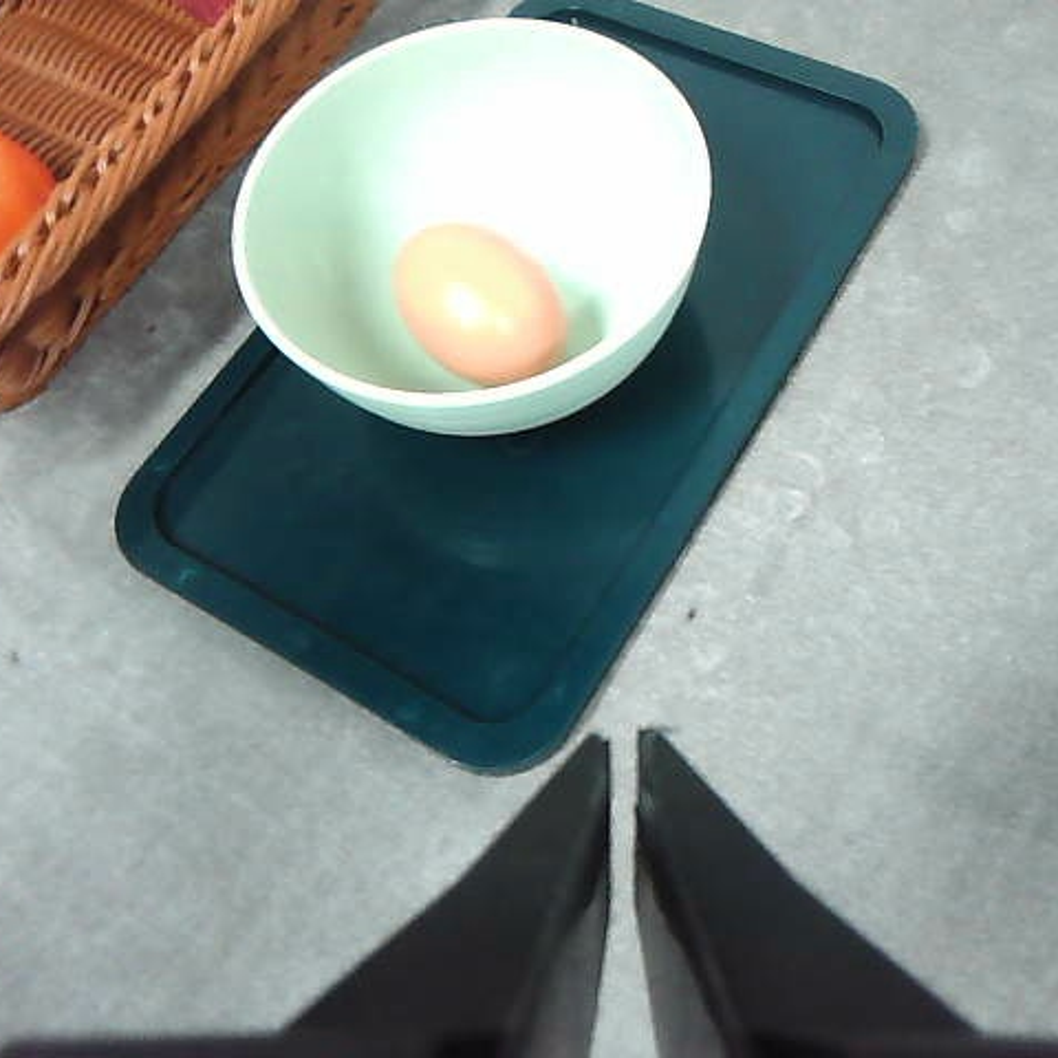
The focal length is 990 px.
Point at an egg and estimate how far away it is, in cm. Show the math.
Position in the image: (477, 303)
Edge pixels: (423, 350), (533, 258)
Size in the image = √((533 − 423)² + (350 − 258)²) = 143 px
Actual size ≈ 4.3 cm
Depth = focal length × actual size / size in the image = 990 × 4.3 / 143 = 29.8 cm
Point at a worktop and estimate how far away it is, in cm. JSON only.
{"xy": [1043, 552], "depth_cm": 28.6}
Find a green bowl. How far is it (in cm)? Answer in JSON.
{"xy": [472, 219], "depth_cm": 33.3}
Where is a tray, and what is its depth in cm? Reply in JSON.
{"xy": [494, 598], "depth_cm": 29.3}
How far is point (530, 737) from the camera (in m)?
0.27
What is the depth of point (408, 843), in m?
0.27
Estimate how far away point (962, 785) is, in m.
0.26
